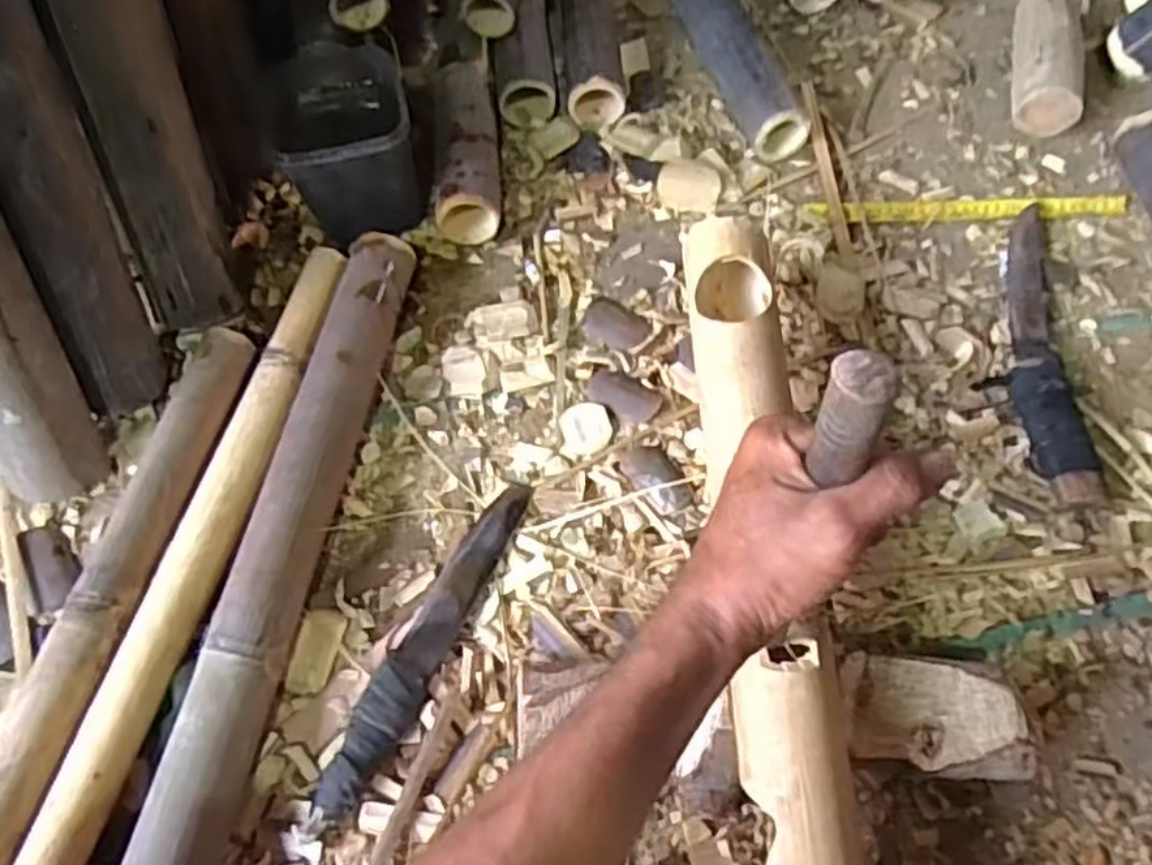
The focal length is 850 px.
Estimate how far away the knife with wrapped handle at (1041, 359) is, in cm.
70.3
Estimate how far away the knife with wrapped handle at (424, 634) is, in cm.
60.3
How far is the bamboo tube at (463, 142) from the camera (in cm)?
77.4
